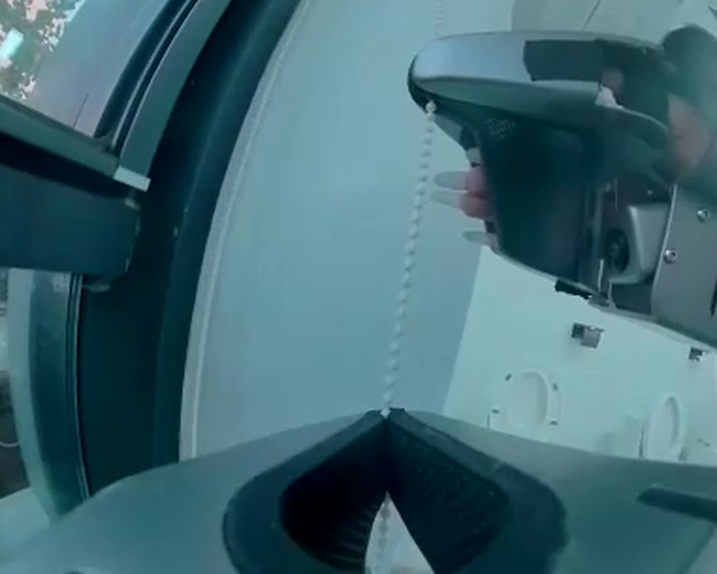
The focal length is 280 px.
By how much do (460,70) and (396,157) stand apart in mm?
130

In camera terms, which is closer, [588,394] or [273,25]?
[273,25]

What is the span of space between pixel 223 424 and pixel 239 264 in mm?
147

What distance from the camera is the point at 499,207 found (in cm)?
12.3

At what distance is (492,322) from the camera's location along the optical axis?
155.0cm

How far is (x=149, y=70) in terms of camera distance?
0.162 m

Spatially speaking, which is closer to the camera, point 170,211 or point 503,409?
point 170,211

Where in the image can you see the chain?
(409, 249)

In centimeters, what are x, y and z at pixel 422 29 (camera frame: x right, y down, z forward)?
(5.7, -24.6, 20.8)

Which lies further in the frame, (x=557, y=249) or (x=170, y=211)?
(x=170, y=211)

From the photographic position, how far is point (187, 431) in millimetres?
239

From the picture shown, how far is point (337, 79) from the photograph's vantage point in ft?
0.728

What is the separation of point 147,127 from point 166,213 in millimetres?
71

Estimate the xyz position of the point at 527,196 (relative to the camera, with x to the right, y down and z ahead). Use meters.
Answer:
(0.077, -0.041, 0.113)

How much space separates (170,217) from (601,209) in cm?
27.9

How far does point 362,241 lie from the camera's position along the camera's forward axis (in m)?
0.221

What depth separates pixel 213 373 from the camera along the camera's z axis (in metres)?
0.238

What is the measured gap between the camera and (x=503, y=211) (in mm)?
123
